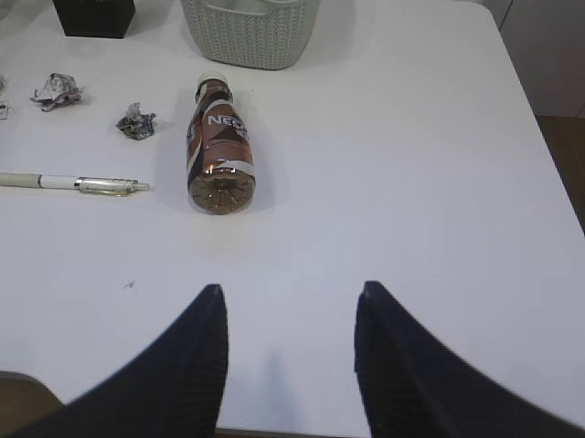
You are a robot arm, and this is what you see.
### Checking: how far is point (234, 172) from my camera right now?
Roughly 36.5 centimeters from the viewpoint.

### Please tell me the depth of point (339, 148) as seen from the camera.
Point (339, 148) sits about 46.5 centimeters away.

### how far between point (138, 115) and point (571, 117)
roughly 168.1 centimeters

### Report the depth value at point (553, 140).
Around 156.8 centimeters.

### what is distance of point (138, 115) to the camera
Roughly 45.9 centimeters from the viewpoint.

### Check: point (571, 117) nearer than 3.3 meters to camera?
yep

